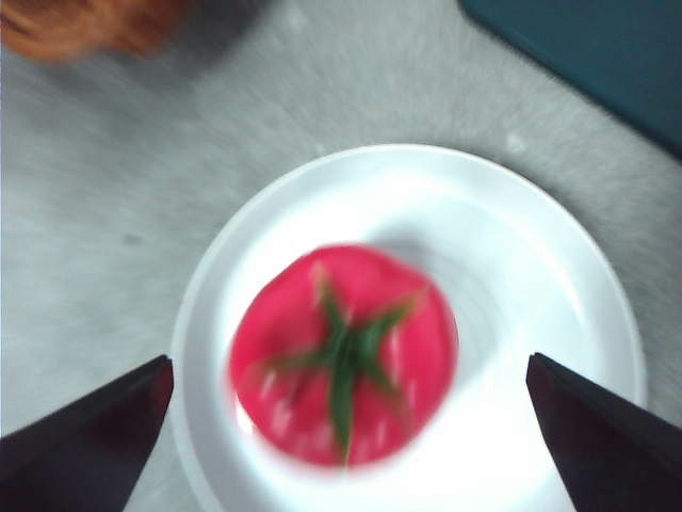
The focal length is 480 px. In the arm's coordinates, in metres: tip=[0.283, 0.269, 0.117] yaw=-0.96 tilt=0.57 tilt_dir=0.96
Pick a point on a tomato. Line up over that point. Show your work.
Tomato: pixel (344, 354)
Spot straight below the gripper: (370, 364)
Gap right in the image ≈ -0.008 m
Gap up in the image ≈ 0.003 m
Image right, in the arm's axes = (cos(yaw), sin(yaw)) = (cos(-0.96), sin(-0.96)) = (0.574, -0.819)
Image up, in the arm's axes = (-sin(yaw), cos(yaw)) = (0.819, 0.574)
Move = gap right × image right + gap up × image up = -0.008 × (0.574, -0.819) + 0.003 × (0.819, 0.574) = (-0.002, 0.008) m
Target = tip + move = (0.283, 0.269) + (-0.002, 0.008) = (0.281, 0.277) m
Length of the move = √((-0.002)² + 0.008²) = 0.008 m
Lined up already (within 0.02 m)? 0.008 < 0.02, so yes
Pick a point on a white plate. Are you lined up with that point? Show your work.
White plate: pixel (529, 285)
Spot straight below the gripper: (370, 364)
Gap right in the image ≈ 0.056 m
Gap up in the image ≈ 0.030 m
Image right, in the arm's axes = (cos(yaw), sin(yaw)) = (cos(-0.96), sin(-0.96)) = (0.574, -0.819)
Image up, in the arm's axes = (-sin(yaw), cos(yaw)) = (0.819, 0.574)
Move = gap right × image right + gap up × image up = 0.056 × (0.574, -0.819) + 0.030 × (0.819, 0.574) = (0.057, -0.029) m
Target = tip + move = (0.283, 0.269) + (0.057, -0.029) = (0.340, 0.240) m
Length of the move = √(0.057² + (-0.029)²) = 0.064 m
Lined up (within 0.02 m)? 0.064 ≥ 0.02, so no
